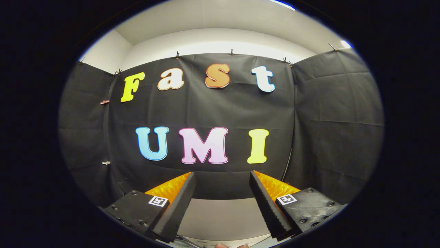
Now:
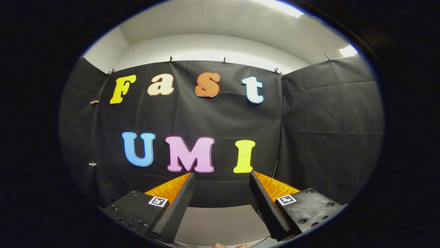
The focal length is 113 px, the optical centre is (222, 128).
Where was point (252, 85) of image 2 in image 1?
[262, 74]
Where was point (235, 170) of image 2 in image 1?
[249, 160]
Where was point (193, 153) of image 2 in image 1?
[207, 144]
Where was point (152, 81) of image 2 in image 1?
[162, 76]
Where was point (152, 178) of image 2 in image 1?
[166, 172]
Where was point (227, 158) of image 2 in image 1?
[241, 148]
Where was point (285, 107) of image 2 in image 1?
[297, 95]
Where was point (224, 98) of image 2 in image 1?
[235, 88]
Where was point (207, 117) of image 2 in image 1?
[220, 108]
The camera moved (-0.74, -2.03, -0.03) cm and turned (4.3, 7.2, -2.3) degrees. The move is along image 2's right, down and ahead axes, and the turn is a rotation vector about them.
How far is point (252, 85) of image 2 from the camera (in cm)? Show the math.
In image 1: (262, 74)
Lens distortion: too large to triangulate
Depth by eye ≈ 86.5 cm
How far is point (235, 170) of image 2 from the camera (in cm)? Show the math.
In image 1: (249, 160)
Lens distortion: too large to triangulate
Depth by eye ≈ 79.8 cm
